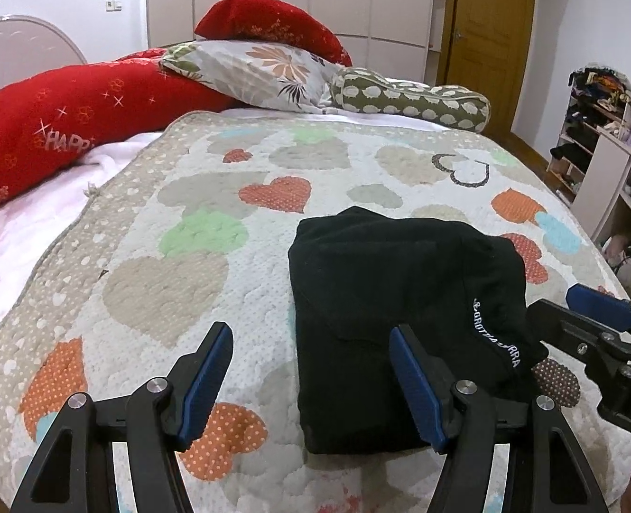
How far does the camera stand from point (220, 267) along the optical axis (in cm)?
25.6

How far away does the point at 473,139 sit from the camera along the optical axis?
1.864ft

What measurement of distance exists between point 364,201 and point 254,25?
629mm

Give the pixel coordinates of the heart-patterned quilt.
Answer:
(200, 243)

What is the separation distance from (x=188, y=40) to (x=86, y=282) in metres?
2.293

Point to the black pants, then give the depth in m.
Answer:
(365,312), 0.168 m

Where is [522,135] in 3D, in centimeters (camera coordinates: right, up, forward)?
(220.5, 128.7, 233.5)

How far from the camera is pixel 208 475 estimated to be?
0.414 ft

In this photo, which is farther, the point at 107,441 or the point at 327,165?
the point at 327,165

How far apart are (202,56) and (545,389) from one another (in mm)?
806

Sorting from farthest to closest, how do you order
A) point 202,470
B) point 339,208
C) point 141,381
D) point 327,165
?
point 327,165
point 339,208
point 141,381
point 202,470

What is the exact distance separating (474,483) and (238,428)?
0.148 metres

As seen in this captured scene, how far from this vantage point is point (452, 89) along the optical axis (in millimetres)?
634

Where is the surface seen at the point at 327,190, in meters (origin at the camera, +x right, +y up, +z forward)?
(0.015, 0.084, 0.365)

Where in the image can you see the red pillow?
(43, 138)

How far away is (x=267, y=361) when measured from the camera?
19.1 centimetres

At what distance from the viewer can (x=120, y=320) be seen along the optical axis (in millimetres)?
203

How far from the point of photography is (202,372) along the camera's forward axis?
0.272 ft

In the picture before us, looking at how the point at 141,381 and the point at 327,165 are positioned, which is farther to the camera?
the point at 327,165

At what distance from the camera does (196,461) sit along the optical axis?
0.432 ft
